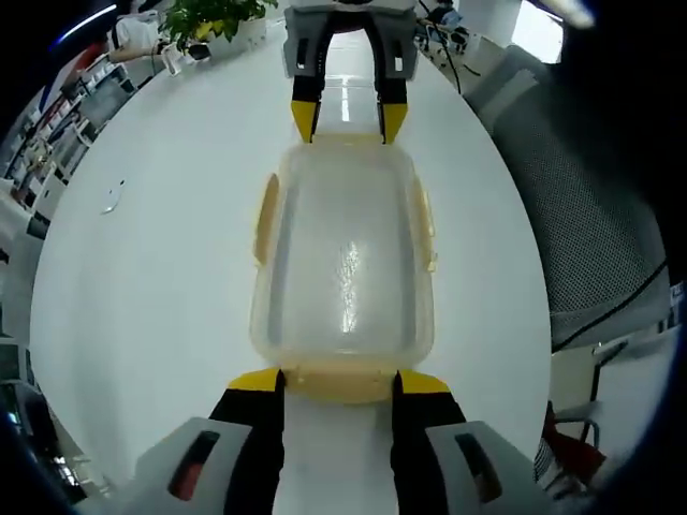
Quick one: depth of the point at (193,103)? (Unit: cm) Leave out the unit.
29.3
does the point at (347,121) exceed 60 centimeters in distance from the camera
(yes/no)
No
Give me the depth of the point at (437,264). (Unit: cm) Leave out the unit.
17.4
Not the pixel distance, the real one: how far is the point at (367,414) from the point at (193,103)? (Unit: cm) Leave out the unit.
55.1
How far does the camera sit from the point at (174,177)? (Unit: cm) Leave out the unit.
21.7
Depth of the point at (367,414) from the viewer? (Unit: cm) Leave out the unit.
13.7
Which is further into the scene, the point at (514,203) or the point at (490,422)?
point at (514,203)
